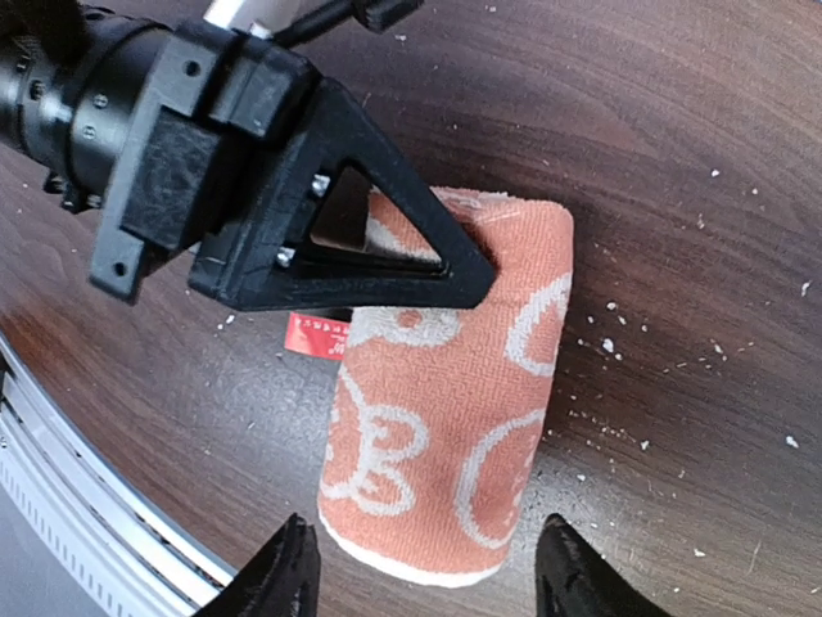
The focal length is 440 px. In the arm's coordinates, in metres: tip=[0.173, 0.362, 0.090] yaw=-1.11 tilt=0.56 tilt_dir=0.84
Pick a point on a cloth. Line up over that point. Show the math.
Cloth: pixel (438, 414)
Where the gripper would land: (451, 490)
Offset right in the picture ≈ -0.005 m
Offset up in the picture ≈ 0.025 m
Picture right, in the arm's axes = (cos(yaw), sin(yaw)) = (cos(-1.11), sin(-1.11)) = (0.445, -0.896)
Picture up, in the arm's axes = (-sin(yaw), cos(yaw)) = (0.896, 0.445)
Move = offset right · picture right + offset up · picture up = -0.005 · (0.445, -0.896) + 0.025 · (0.896, 0.445) = (0.020, 0.016) m
Goal = tip + move = (0.173, 0.362) + (0.020, 0.016) = (0.193, 0.378) m
Length of the move = √(0.020² + 0.016²) = 0.026 m
Lined up before moving (within 0.02 m)? 0.026 ≥ 0.02, so no
